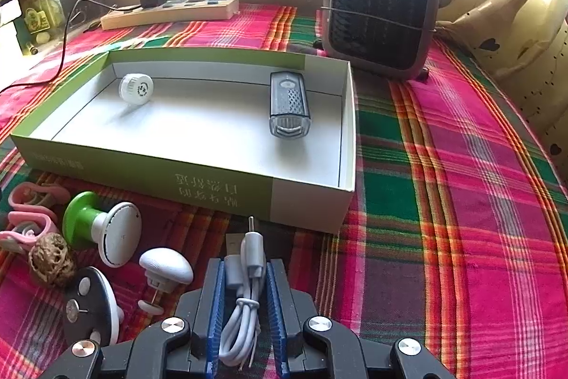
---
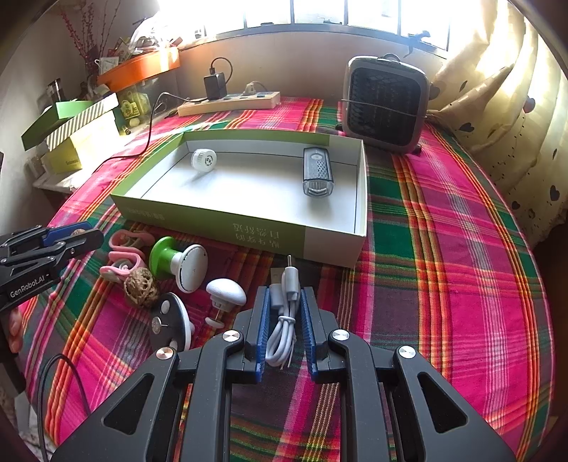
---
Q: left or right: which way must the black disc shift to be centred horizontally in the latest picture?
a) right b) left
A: a
